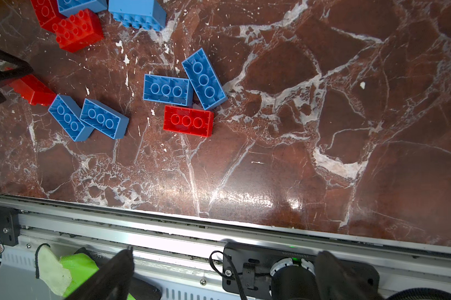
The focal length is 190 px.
With the red lego @ (185, 120) as the goal, is the required motion of the blue lego @ (64, 110) to the left or to the right in the image?
1. left
2. right
Answer: 2
Pretend the robot grabs the blue brick @ (201, 75) and brings it to the blue lego @ (64, 110). Does the gripper carry it left or right in the frame?
1. right
2. left
Answer: 2
Should the gripper move down or up in the image if it needs to close in on the blue brick @ (201, 75)?
1. down
2. up
Answer: 2
